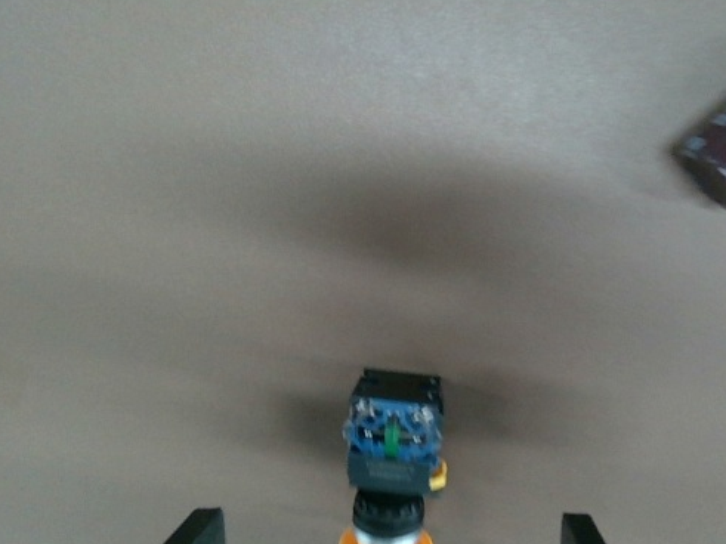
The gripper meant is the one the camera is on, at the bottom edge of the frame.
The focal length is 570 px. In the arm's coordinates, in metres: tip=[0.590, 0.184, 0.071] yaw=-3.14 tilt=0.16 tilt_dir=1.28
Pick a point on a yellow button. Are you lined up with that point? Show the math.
Yellow button: at (391, 470)
Where the gripper would land: (411, 439)
Offset right in the image ≈ -0.008 m
Offset up in the image ≈ -0.011 m
Image right, in the arm's axes = (cos(yaw), sin(yaw)) = (cos(-3.14), sin(-3.14)) = (-1.000, -0.002)
Image up, in the arm's axes = (-sin(yaw), cos(yaw)) = (0.002, -1.000)
Move = offset right · image right + offset up · image up = -0.008 · (-1.000, -0.002) + (-0.011) · (0.002, -1.000) = (0.008, 0.011) m
Target = tip + move = (0.590, 0.184) + (0.008, 0.011) = (0.598, 0.195) m
Length of the move = √(0.008² + 0.011²) = 0.014 m
Lined up (within 0.02 m)? 0.014 < 0.02, so yes
